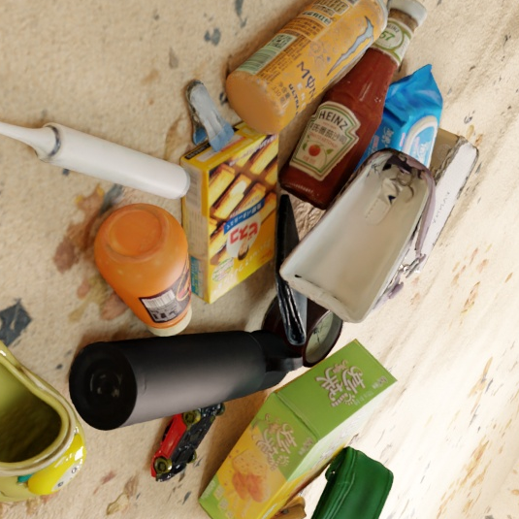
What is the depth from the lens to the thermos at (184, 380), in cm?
77.4
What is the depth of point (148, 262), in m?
0.650
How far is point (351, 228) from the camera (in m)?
0.750
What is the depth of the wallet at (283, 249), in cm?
84.7
